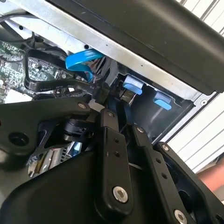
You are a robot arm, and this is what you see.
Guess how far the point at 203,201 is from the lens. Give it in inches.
Roughly 3 in
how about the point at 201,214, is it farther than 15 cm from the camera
No
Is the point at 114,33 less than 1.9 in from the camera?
No
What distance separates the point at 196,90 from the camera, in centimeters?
Roughly 14 cm
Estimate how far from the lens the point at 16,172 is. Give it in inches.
Roughly 3 in
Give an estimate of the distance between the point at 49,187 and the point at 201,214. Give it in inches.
Roughly 3 in
